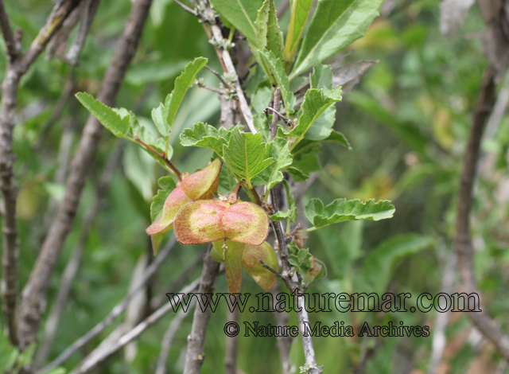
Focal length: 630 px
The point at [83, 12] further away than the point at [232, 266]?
yes

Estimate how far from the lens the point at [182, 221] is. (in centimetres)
14.7 centimeters

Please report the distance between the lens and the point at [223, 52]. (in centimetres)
17.4 centimeters

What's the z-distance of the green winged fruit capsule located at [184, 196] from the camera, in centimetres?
15.5 centimeters

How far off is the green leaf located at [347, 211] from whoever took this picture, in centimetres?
15.5 centimeters

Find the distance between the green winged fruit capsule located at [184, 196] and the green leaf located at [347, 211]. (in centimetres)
4.0 centimeters

